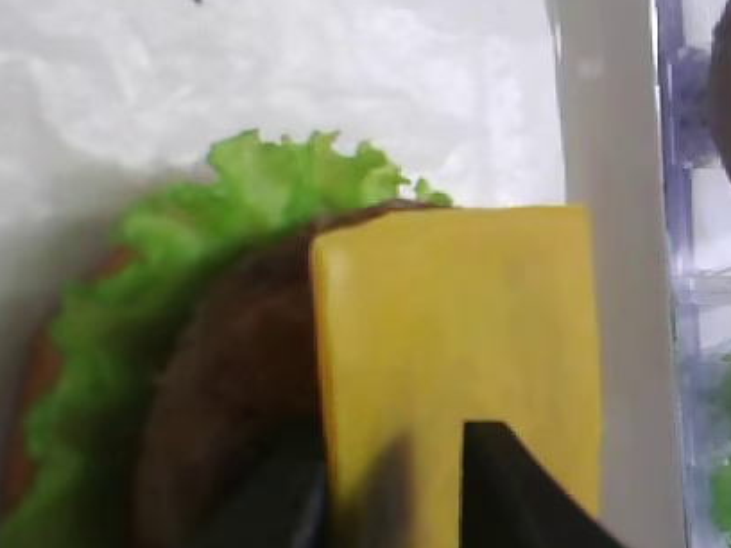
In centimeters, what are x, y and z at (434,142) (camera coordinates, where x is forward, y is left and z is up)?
(20.2, -1.6, 3.0)

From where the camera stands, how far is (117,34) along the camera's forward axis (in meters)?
0.153

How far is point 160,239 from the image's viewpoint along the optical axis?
0.131 m

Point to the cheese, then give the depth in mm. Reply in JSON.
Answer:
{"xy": [468, 325], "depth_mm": 136}

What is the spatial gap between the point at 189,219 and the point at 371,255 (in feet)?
0.110

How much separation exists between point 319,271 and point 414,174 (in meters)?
0.096

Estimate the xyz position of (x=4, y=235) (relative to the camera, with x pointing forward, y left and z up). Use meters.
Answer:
(0.141, 0.057, 0.006)

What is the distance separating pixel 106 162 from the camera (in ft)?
0.498

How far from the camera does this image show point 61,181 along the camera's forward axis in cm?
14.7

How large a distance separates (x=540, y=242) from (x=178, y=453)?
7.5 centimetres

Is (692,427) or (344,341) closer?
(344,341)

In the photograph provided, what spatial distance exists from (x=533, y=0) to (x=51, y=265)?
0.465ft

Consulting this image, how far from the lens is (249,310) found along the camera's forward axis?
0.124 m

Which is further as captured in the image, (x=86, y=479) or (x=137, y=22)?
(x=137, y=22)

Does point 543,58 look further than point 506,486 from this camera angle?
Yes

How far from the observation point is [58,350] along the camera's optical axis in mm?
126

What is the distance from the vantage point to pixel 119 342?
0.128m

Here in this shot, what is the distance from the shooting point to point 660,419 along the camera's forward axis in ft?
0.776
